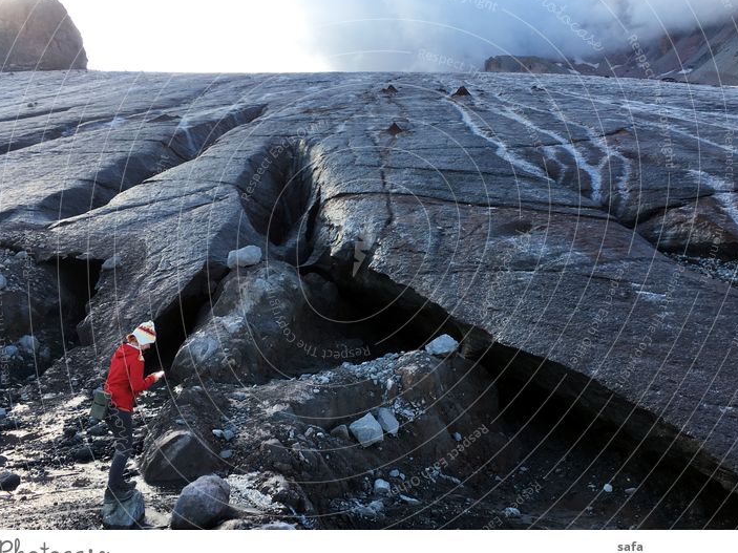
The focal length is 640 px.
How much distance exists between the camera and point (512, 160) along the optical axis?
12.3 meters

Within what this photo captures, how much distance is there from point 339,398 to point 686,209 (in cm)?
638

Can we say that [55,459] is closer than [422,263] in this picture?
Yes

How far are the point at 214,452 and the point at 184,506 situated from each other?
3.91ft

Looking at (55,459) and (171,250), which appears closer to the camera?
(55,459)

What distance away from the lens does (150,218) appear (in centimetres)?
1113

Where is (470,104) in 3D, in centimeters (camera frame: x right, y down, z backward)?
(276, -466, -1741)

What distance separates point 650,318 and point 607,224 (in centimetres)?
265

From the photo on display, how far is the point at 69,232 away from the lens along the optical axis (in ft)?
35.4

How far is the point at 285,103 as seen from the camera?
19208mm

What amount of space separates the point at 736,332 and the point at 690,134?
7433 millimetres

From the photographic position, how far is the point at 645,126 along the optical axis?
46.3ft

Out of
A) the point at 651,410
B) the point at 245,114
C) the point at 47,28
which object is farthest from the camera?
the point at 47,28

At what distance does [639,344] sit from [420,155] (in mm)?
6624

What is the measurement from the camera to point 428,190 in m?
11.0

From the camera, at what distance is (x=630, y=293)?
805 cm

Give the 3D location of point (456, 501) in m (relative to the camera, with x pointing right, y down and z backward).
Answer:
(0.89, 2.30, -6.59)

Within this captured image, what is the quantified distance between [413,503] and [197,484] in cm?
225

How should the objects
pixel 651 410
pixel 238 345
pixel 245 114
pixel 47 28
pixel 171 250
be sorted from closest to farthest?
pixel 651 410 → pixel 238 345 → pixel 171 250 → pixel 245 114 → pixel 47 28

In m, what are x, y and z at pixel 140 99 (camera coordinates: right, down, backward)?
(-7.82, -6.06, -21.86)

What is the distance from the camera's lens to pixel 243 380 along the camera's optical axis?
8.10 metres

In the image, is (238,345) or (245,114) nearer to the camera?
(238,345)

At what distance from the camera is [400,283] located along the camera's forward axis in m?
8.72
